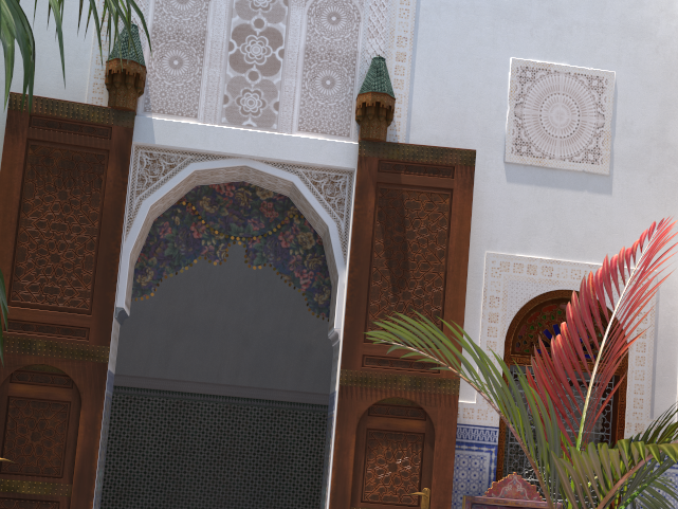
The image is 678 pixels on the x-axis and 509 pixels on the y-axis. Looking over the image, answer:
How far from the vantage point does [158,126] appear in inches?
180

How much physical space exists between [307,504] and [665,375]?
10.7 ft

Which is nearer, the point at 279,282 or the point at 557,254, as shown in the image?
the point at 557,254

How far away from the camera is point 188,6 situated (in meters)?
4.74

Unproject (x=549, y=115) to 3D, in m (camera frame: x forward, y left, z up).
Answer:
(4.87, -1.07, 0.69)

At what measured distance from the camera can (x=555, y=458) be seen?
3.13 meters

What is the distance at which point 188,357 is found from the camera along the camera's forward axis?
7097 mm

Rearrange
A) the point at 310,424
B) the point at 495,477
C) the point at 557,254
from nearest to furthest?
the point at 495,477
the point at 557,254
the point at 310,424

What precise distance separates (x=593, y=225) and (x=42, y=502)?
9.85 ft

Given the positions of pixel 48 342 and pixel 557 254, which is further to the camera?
pixel 557 254

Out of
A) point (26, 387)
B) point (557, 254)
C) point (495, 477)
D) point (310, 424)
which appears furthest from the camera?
point (310, 424)

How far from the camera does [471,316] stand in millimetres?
4595

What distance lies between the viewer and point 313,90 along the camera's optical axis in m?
4.73

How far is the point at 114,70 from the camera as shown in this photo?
4484 mm

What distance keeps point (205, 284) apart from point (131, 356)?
31.4 inches

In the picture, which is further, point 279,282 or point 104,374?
point 279,282

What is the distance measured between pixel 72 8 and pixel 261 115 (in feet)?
3.42

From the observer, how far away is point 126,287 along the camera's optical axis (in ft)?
14.5

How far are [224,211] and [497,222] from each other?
4.55 ft

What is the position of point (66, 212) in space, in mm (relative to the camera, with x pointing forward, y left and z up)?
(4342, 1266, 192)

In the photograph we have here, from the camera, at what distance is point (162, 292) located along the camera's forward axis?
7177 millimetres

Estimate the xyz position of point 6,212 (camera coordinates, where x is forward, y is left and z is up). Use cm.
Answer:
(428, 152, 19)

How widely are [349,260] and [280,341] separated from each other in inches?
112
